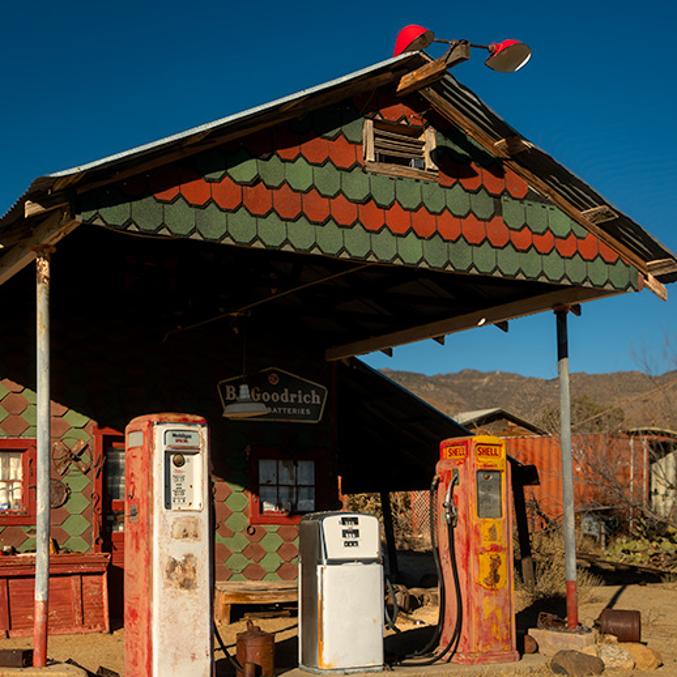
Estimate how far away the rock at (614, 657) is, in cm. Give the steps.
Edge pixels: (598, 657), (632, 657)
Actual span: about 35.5 cm
Span in the image = 632 - 598 = 34 px
Focal length: about 910 px
Depth = focal length * actual span / span in the image = 910 * 35.5 / 34 = 950.1 cm
